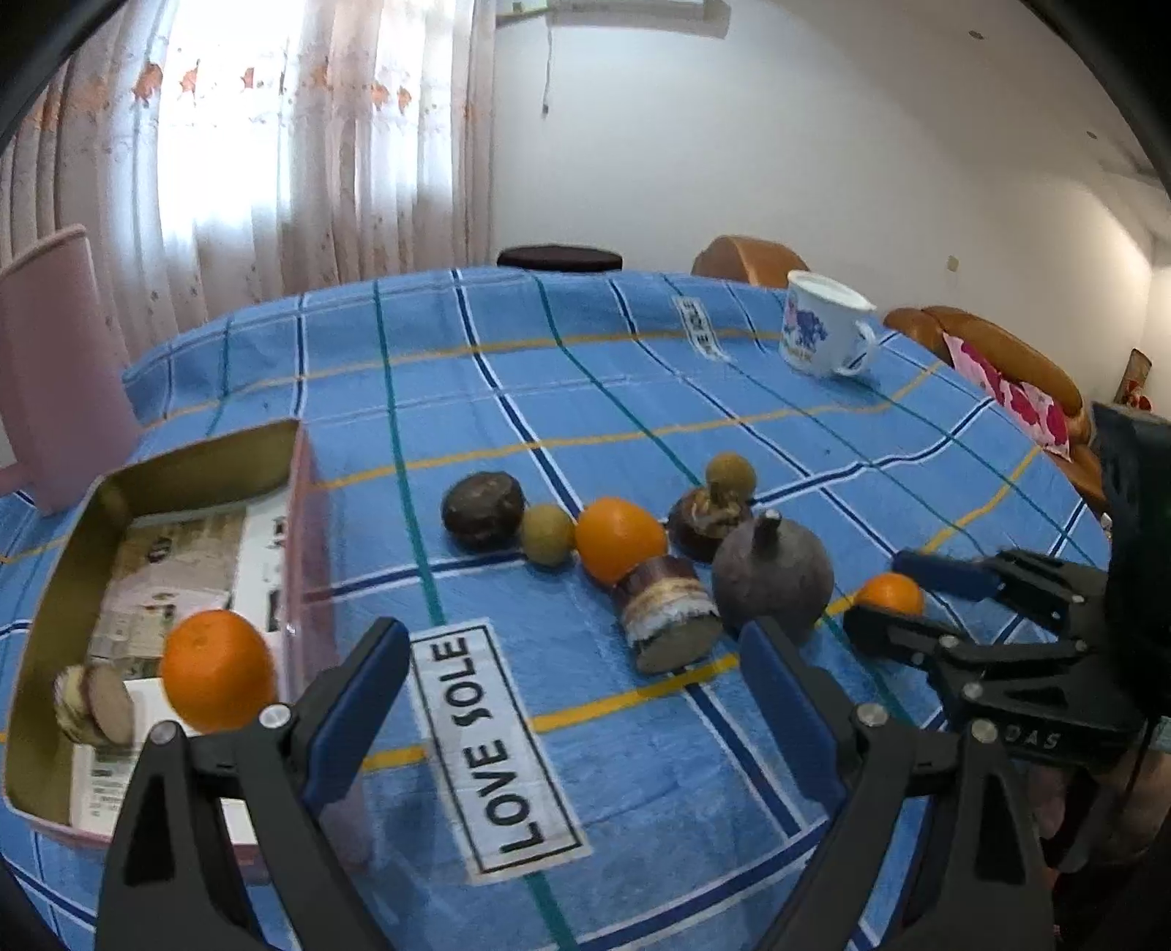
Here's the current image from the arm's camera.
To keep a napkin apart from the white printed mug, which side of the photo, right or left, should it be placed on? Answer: left
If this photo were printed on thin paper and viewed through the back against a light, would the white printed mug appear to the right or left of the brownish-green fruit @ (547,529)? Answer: left
